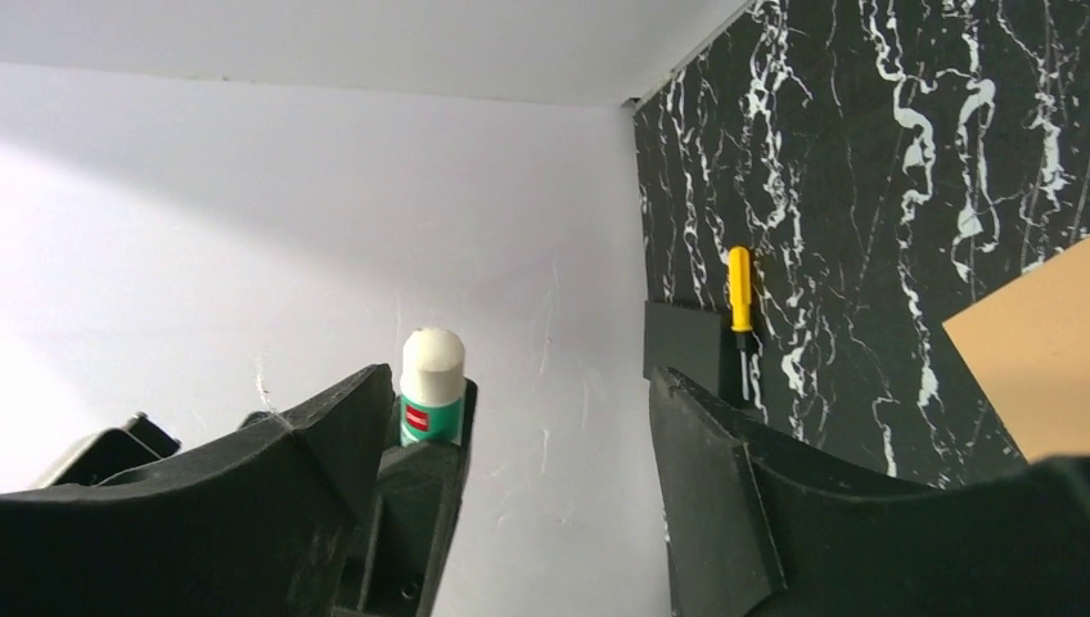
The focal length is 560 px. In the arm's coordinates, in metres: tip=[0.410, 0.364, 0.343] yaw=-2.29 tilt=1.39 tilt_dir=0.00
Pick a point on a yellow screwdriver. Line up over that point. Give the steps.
Yellow screwdriver: at (741, 304)
Going straight down, the gripper lands: right of the image
Gap right in the image ≈ -0.319 m
Gap up in the image ≈ 0.013 m
Image right, in the arm's axes = (cos(yaw), sin(yaw)) = (cos(-2.29), sin(-2.29)) = (-0.659, -0.752)
Image up, in the arm's axes = (-sin(yaw), cos(yaw)) = (0.752, -0.659)
Move = gap right × image right + gap up × image up = -0.319 × (-0.659, -0.752) + 0.013 × (0.752, -0.659) = (0.220, 0.231) m
Goal = tip + move = (0.410, 0.364) + (0.220, 0.231) = (0.630, 0.595) m
Length of the move = √(0.220² + 0.231²) = 0.319 m
Lined up to begin with (within 0.02 m)? 0.319 ≥ 0.02, so no
